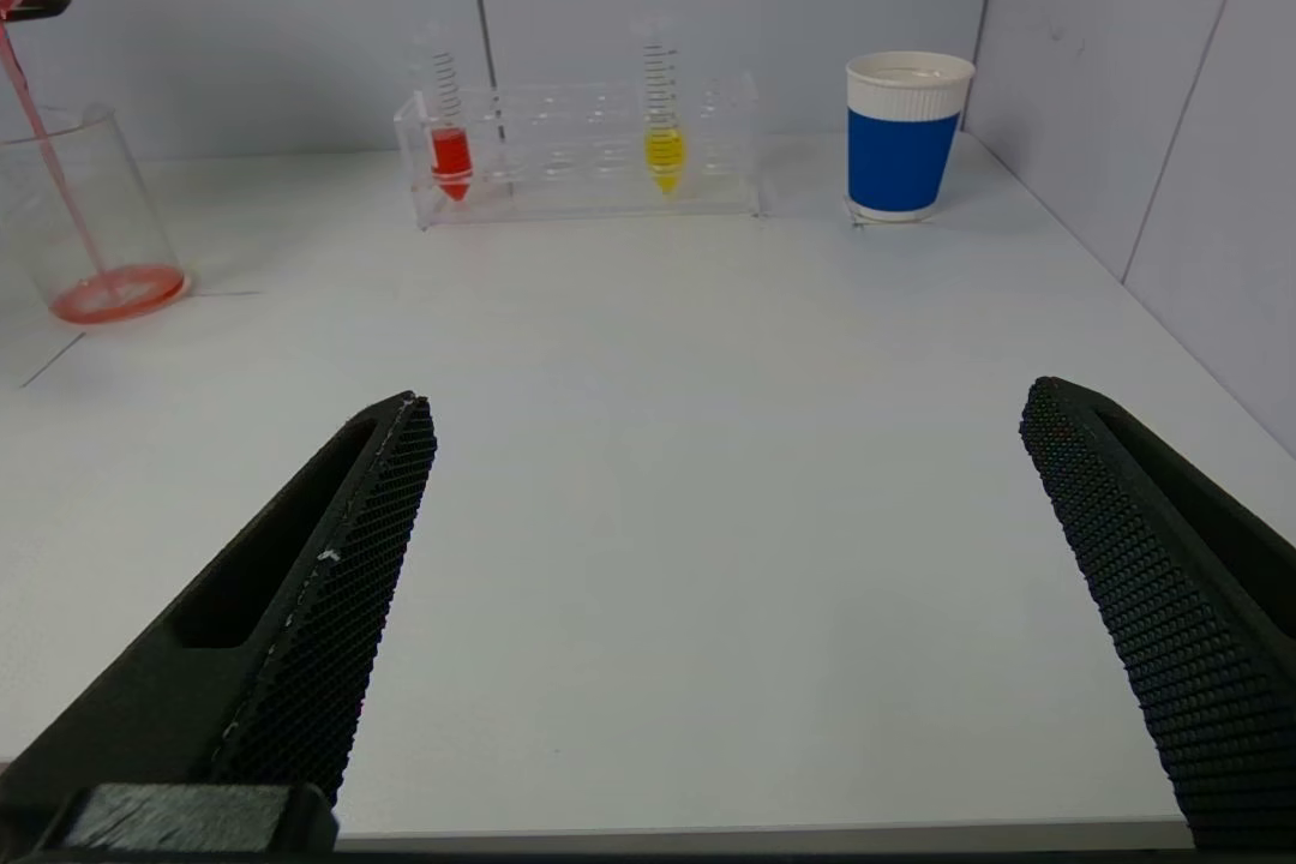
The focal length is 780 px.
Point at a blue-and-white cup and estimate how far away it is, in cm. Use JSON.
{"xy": [910, 85], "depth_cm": 45.5}
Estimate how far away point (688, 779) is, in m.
0.22
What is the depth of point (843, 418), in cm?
35.4
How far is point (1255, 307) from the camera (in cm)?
34.2
